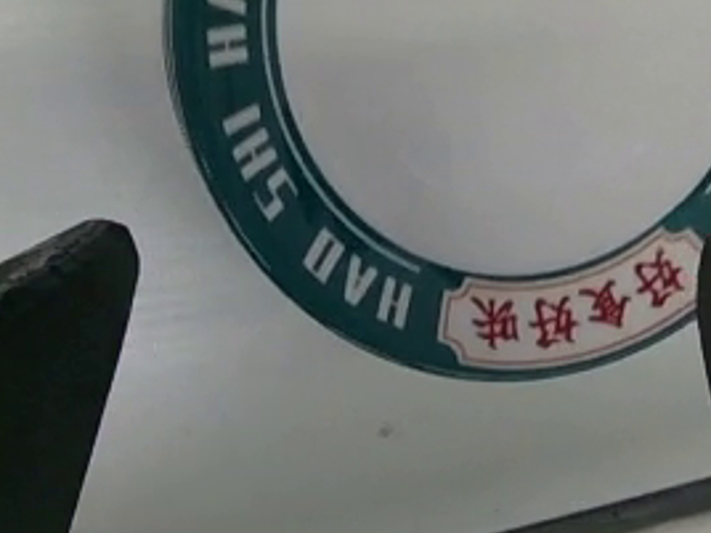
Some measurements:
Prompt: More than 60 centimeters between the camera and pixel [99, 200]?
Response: no

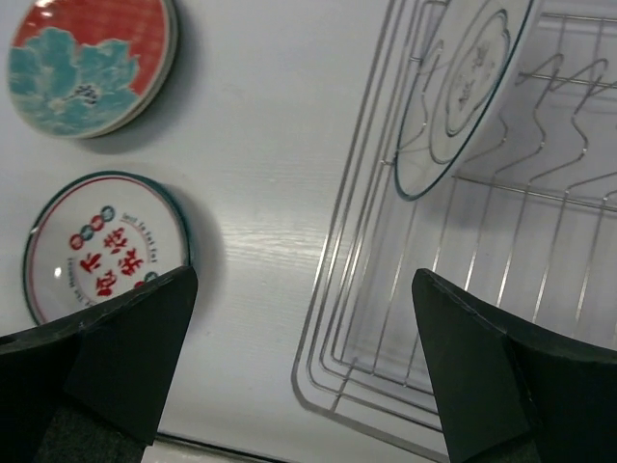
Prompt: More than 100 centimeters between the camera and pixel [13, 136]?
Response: no

